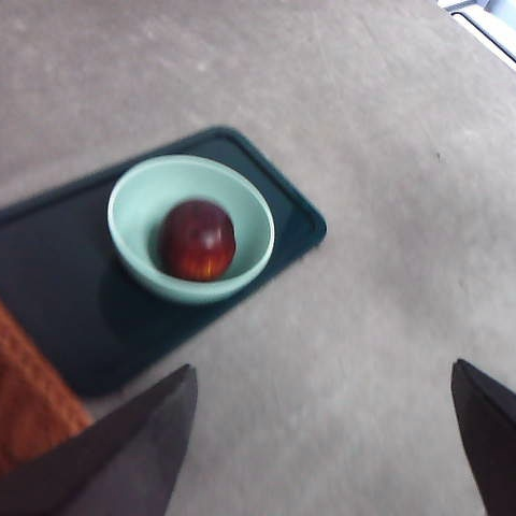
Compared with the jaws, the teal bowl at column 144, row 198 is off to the left.
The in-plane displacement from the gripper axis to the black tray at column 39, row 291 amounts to 205 mm to the left and 73 mm down.
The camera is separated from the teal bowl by 392 mm.
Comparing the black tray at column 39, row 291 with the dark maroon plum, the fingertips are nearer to the dark maroon plum.
